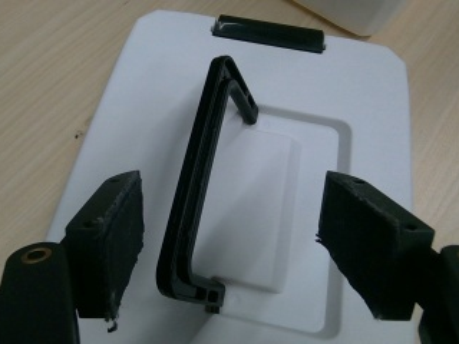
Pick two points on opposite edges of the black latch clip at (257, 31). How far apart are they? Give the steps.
Real size ≈ 6.8 cm
Endpoints: (215, 24), (323, 42)
Size in pixels = √((323 − 215)² + (42 − 24)²) = 109 px
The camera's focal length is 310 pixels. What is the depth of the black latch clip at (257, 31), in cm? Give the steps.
Distance = focal length × real size ÷ size in pixels = 310 × 6.8 ÷ 109 = 19.3 cm
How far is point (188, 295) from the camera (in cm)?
11.9
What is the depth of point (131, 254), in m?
0.092
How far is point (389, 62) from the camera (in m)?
0.187
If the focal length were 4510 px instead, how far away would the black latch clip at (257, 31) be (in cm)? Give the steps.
Distance = focal length × real size ÷ size in pixels = 4510 × 6.8 ÷ 109 = 281.4 cm
